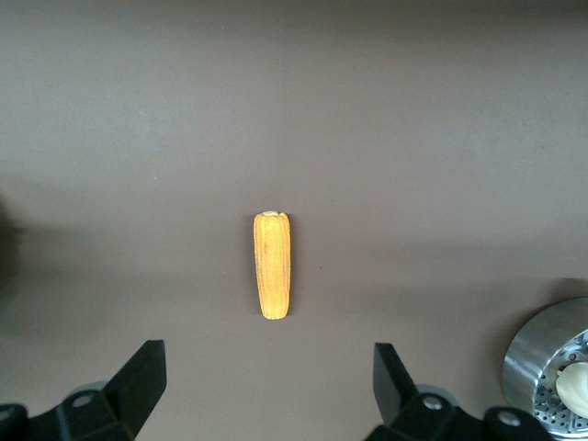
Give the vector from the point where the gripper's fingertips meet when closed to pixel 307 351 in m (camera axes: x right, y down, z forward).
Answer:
(0.028, 0.143, 0.392)

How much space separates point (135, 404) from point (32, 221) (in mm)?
552

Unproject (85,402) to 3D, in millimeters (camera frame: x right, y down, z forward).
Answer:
(-62, 53, 103)

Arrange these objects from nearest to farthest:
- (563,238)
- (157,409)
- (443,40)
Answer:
1. (443,40)
2. (563,238)
3. (157,409)

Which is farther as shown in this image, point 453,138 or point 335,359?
point 335,359

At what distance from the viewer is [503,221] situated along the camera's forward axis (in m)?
0.516

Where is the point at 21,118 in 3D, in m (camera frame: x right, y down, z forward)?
(-0.406, -0.152, 0.521)

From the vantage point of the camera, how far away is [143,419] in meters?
0.127

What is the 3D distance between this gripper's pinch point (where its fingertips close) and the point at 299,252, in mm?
371

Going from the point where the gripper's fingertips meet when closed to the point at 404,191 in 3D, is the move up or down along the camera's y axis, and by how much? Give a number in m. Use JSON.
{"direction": "up", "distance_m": 0.104}

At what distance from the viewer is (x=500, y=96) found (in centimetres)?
49.2

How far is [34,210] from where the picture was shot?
54.0 cm

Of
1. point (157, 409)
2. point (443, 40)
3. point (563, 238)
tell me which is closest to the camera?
point (443, 40)

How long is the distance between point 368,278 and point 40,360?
547 mm

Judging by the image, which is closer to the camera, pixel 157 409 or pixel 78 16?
pixel 78 16

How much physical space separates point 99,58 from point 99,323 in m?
0.403

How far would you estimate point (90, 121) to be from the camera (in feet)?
1.698

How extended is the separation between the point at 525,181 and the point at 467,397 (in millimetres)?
345

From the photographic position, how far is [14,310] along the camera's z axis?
565 millimetres

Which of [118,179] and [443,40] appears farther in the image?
[118,179]

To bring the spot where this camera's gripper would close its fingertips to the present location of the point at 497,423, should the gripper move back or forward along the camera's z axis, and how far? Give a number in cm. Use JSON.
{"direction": "back", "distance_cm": 6.9}

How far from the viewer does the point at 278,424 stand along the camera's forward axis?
576 mm

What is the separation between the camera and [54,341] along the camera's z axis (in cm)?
57.0

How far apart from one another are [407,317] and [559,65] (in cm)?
41.3

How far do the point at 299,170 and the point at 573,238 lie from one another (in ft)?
1.360

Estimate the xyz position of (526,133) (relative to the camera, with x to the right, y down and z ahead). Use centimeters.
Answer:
(32.5, -12.5, 49.7)

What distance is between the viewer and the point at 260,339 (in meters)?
0.556
